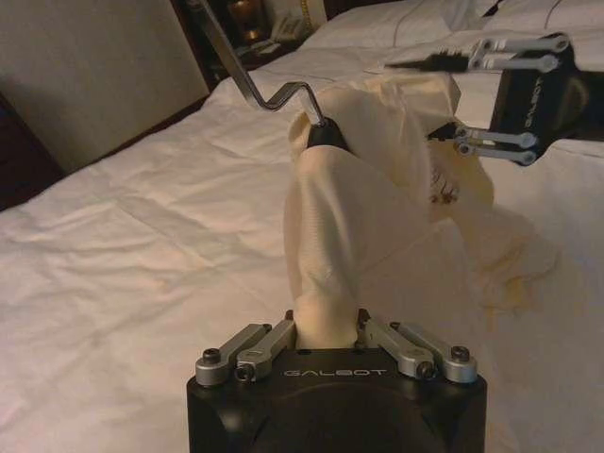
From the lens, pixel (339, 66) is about 1356 millimeters away.
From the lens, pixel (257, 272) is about 680 millimeters away.
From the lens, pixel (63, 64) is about 2837 millimeters away.
